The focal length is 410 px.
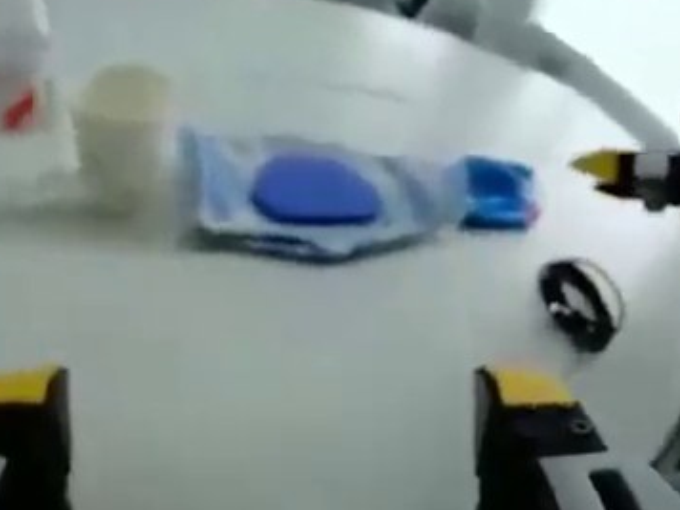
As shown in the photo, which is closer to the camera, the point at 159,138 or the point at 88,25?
the point at 159,138

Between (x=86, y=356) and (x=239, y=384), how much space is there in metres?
0.081

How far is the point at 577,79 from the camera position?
2.064m

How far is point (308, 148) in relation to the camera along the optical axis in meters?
0.350

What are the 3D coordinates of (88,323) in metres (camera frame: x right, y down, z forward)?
(-0.131, 0.041, 0.185)

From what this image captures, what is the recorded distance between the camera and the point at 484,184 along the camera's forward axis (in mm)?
394

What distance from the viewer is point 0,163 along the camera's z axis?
0.601 ft

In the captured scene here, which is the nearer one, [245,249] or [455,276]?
[245,249]

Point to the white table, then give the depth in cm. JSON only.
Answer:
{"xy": [270, 350], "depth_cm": 22.2}

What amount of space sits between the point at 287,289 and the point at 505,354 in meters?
0.174

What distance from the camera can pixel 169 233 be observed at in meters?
0.247

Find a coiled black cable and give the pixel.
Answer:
[579, 300]

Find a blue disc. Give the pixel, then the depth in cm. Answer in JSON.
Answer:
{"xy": [312, 193], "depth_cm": 31.0}

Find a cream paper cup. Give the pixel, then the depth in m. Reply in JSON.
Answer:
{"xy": [121, 130], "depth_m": 0.195}

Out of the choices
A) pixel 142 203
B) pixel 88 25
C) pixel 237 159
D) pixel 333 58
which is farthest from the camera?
pixel 333 58

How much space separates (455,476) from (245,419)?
12.7cm

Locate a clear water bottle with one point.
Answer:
(10, 63)

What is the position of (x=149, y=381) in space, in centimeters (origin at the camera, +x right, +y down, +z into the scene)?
(-9.2, 6.6, 18.1)

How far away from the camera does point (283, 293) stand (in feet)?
0.831

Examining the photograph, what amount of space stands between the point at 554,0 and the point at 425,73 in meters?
2.272

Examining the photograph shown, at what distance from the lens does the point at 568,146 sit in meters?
0.793

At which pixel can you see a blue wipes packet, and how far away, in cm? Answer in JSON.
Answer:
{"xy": [497, 190], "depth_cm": 40.9}

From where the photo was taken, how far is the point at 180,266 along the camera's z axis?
0.770 ft
